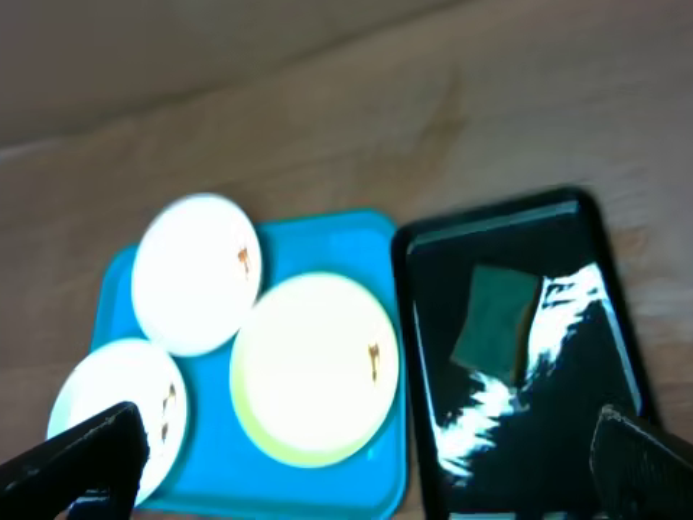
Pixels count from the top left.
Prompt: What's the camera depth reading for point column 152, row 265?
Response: 23.2 inches

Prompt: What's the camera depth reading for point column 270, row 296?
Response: 20.2 inches

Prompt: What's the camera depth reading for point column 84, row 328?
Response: 25.3 inches

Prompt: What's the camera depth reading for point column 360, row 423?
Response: 17.6 inches

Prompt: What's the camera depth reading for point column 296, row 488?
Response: 18.0 inches

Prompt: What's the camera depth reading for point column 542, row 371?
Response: 15.5 inches

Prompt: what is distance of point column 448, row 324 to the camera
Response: 17.3 inches

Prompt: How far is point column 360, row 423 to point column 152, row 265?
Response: 12.9 inches

